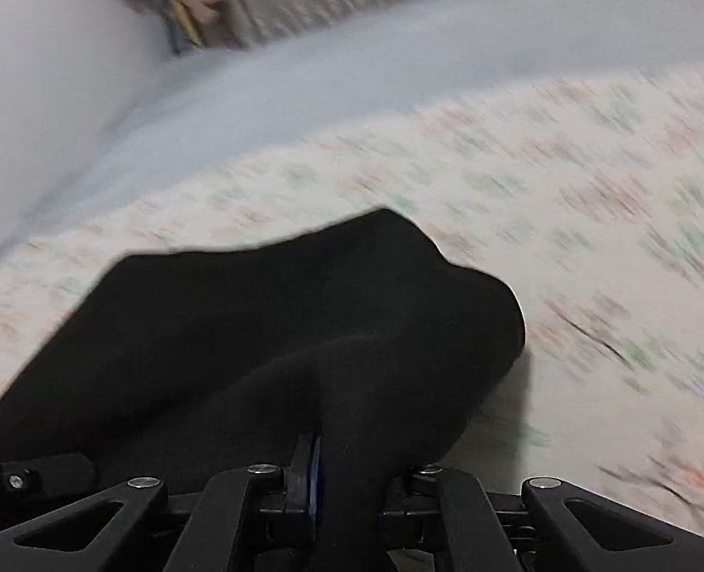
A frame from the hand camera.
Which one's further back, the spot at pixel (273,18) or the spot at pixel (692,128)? spot at pixel (273,18)
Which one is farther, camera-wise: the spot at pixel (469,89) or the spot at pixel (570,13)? spot at pixel (570,13)
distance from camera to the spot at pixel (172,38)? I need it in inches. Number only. 87.2
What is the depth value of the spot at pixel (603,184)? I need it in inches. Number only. 11.3
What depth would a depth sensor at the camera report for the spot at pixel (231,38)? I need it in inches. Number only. 87.4
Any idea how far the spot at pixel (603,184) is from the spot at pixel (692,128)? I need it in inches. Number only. 3.8
